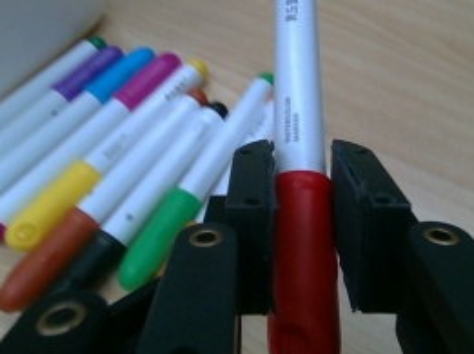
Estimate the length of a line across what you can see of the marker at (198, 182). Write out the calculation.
True span ≈ 1.4 cm
Edges: (185, 173), (209, 189)
Apparent span = √((209 - 185)² + (189 - 173)²) = 29 px
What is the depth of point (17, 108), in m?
0.212
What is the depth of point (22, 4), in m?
0.204
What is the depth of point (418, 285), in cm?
6.5
